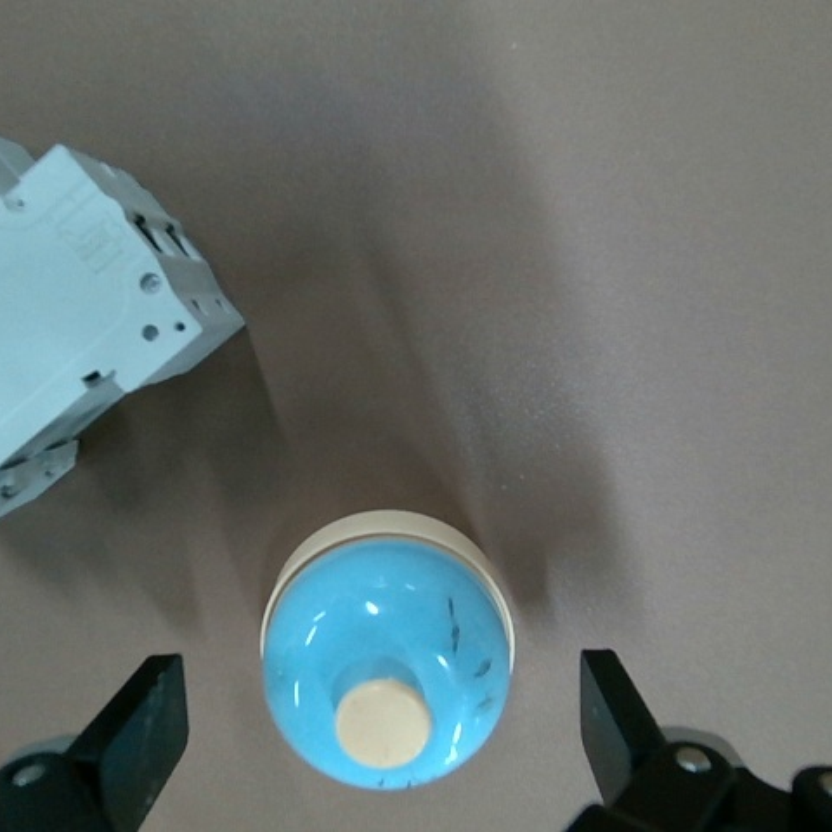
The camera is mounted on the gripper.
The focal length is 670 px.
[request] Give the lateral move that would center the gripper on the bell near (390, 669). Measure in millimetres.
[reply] right: 3 mm
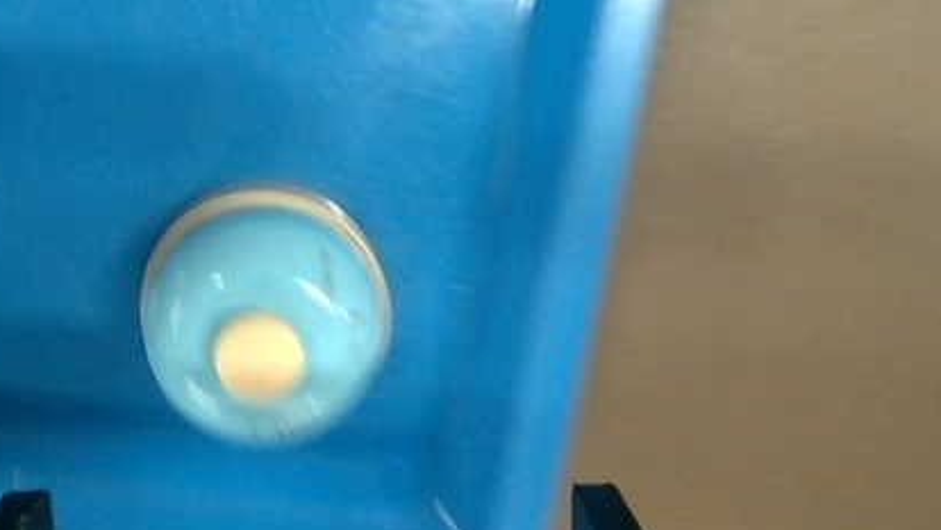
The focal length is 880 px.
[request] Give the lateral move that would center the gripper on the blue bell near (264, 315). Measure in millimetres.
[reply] left: 14 mm
